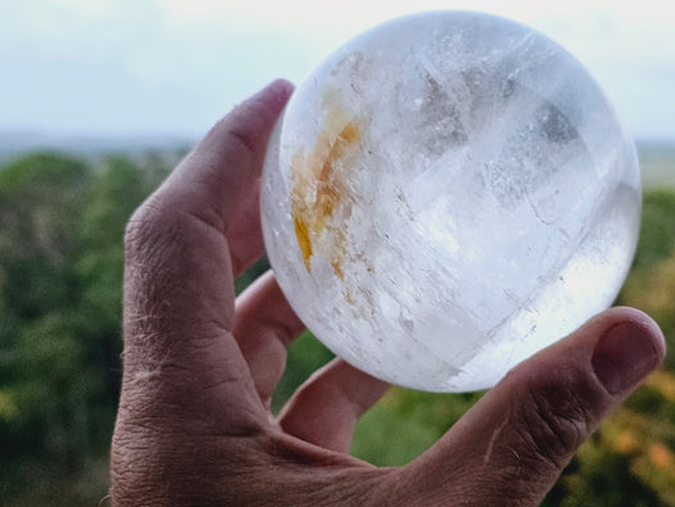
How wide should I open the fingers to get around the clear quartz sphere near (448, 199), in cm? That'd be about 8 cm.
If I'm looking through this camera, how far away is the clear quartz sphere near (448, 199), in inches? The clear quartz sphere near (448, 199) sits about 12 in away.
